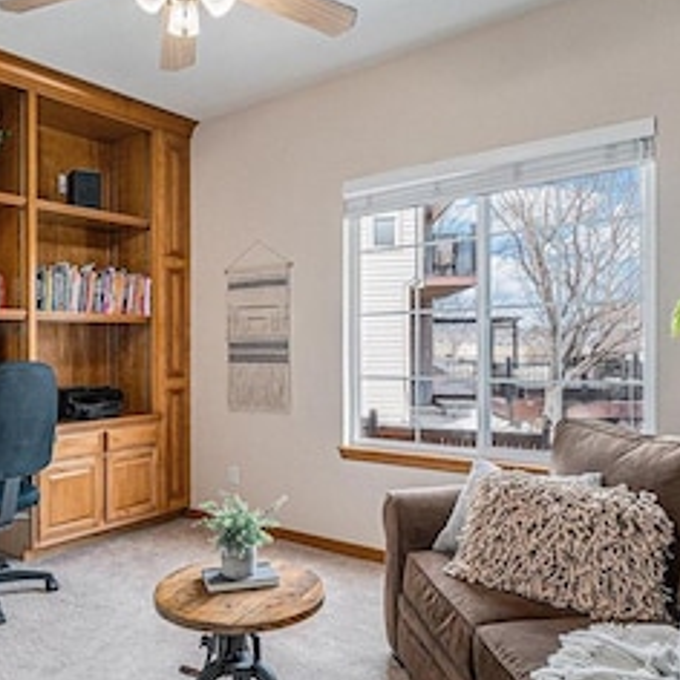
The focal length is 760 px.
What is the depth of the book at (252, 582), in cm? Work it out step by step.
Edge pixels: (201, 581), (280, 573)
Real span ~ 22.9 cm
Span in pixels = sqrt((280 - 201)**2 + (581 - 573)**2) = 79 px
Depth = focal length * real span / span in pixels = 760 * 22.9 / 79 = 220.3 cm
